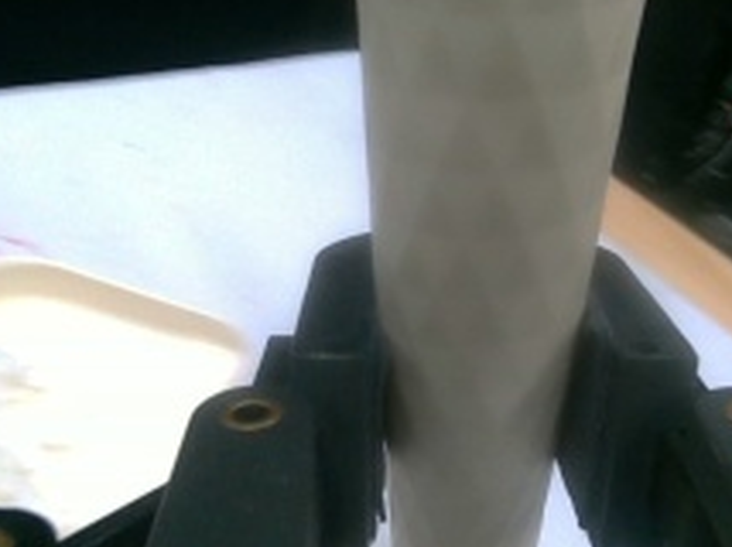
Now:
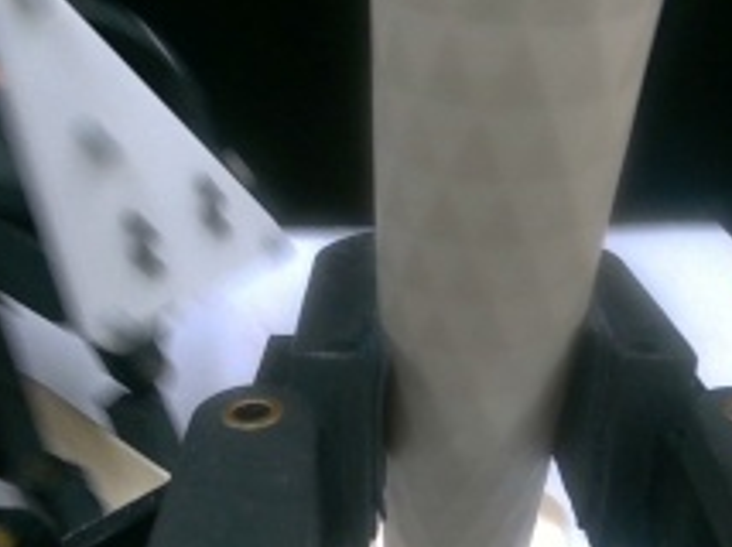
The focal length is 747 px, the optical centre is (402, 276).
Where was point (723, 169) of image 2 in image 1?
hidden
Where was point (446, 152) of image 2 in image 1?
moved
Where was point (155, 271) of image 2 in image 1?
out of view
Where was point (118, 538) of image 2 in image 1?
on the gripper
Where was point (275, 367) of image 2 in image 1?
on the gripper
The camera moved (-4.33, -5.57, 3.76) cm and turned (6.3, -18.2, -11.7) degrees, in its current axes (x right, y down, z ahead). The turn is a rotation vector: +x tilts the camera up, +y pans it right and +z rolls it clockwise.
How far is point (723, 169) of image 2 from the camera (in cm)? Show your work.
In image 1: hidden, so can't triangulate
Estimated depth ≈ 132.4 cm
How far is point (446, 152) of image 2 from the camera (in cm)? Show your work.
In image 1: it moved, so can't triangulate
Estimated depth ≈ 6.9 cm
